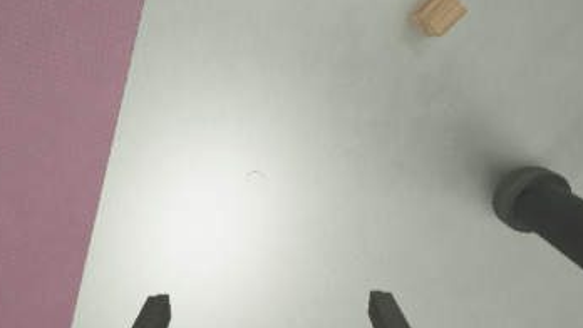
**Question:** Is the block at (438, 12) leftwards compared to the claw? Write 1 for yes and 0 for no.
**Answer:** 0

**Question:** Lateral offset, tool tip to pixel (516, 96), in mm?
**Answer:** Probably 305 millimetres right.

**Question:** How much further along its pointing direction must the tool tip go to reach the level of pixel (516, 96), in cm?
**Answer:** About 26.7 centimetres along the axis.

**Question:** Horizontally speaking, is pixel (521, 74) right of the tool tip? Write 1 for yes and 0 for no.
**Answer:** 1

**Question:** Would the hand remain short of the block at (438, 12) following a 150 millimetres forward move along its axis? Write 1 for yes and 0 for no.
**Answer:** 1

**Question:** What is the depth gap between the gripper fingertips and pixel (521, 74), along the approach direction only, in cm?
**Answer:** Approx. 26.7 centimetres.

